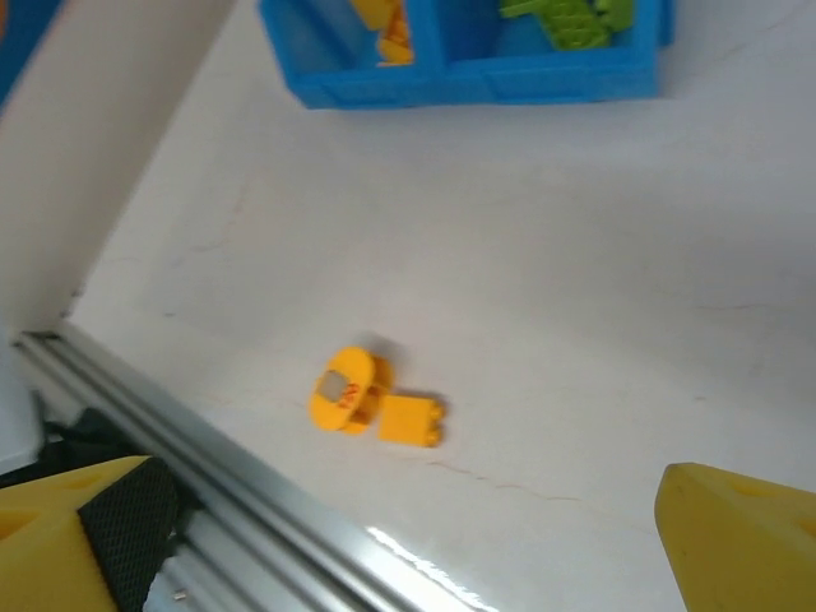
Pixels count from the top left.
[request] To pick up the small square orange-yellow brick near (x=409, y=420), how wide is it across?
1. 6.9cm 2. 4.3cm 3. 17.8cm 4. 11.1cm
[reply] 2
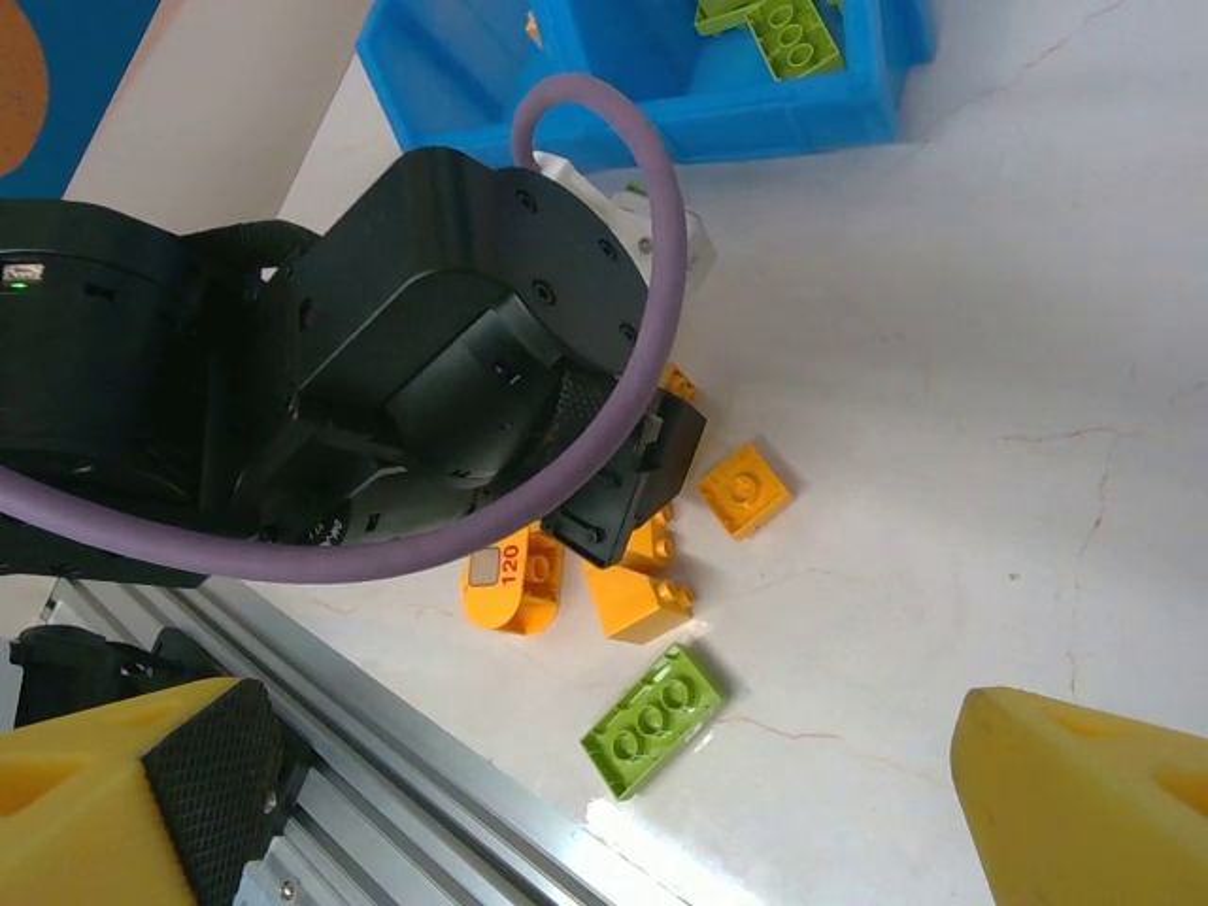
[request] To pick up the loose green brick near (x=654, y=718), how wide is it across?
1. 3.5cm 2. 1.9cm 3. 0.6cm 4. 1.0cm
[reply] 1
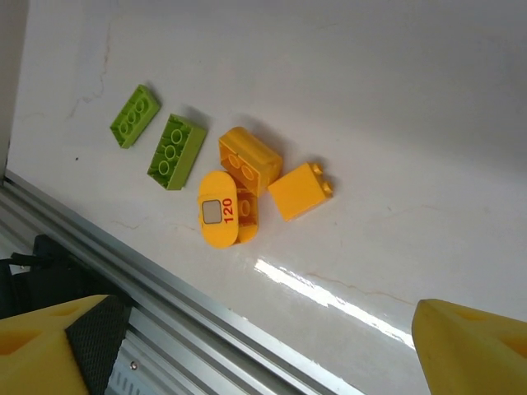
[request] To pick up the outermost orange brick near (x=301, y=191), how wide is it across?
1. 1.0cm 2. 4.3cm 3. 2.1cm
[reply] 2
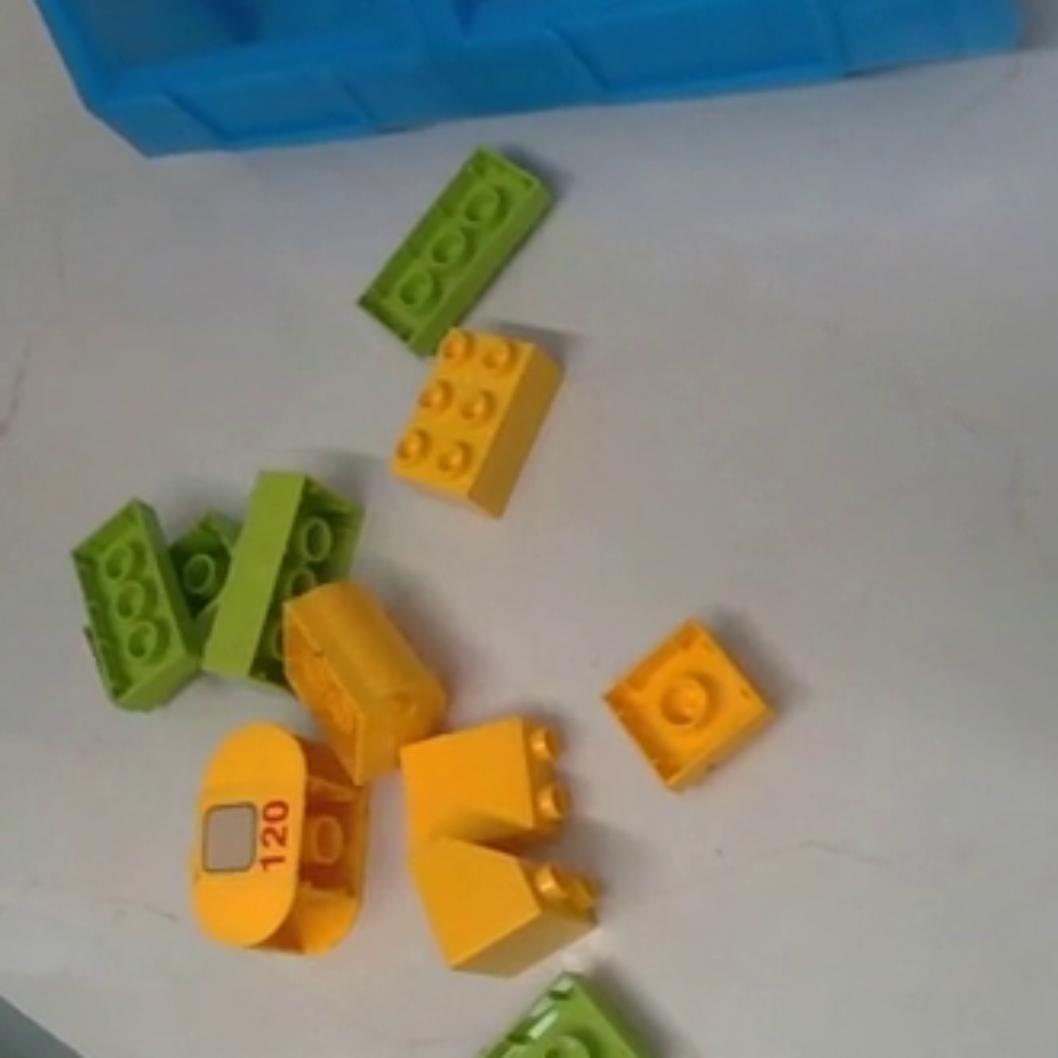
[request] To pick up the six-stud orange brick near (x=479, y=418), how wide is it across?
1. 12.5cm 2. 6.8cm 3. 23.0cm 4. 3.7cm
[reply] 4
